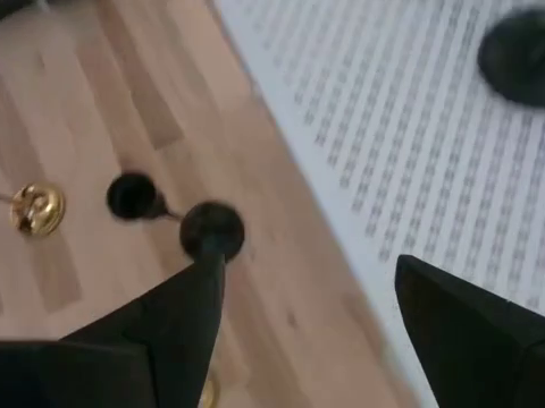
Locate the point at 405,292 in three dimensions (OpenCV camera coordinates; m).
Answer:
(0.034, 0.023, 0.094)

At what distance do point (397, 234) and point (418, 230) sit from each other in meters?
0.011

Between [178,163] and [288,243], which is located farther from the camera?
[178,163]

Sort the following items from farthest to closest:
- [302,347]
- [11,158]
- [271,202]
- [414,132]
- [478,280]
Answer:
[11,158]
[271,202]
[302,347]
[414,132]
[478,280]

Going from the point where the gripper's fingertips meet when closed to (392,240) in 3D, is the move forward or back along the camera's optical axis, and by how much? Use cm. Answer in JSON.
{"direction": "forward", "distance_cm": 10.0}

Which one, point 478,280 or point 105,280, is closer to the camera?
point 478,280

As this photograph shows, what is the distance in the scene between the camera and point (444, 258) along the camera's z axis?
20.3 centimetres

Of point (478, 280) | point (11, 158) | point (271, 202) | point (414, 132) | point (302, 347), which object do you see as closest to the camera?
point (478, 280)

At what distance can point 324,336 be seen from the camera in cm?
34.9

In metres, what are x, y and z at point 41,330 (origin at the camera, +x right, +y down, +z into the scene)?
(-0.243, 0.133, 0.390)

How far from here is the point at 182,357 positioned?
0.071m

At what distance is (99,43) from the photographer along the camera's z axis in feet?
1.536

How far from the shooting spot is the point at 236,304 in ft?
1.204

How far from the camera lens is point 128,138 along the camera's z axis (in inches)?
16.88

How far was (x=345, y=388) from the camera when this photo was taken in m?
0.336

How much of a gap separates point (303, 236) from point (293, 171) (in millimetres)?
69

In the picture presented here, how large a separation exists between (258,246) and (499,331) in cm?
32.1

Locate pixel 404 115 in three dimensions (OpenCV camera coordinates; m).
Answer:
(0.081, -0.055, 0.226)

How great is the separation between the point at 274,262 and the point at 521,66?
256mm

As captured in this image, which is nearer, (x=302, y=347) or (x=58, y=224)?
(x=302, y=347)

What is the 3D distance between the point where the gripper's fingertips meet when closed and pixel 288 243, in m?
0.265

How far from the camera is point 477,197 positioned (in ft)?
0.681

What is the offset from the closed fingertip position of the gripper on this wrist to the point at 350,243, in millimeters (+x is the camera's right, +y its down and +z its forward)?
(33, 4, 103)

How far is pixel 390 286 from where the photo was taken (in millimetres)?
203

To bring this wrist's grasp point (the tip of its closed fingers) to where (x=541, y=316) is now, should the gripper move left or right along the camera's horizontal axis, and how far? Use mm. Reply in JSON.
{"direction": "right", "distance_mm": 36}

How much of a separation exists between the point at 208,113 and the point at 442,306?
381 mm

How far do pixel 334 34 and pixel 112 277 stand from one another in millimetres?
319
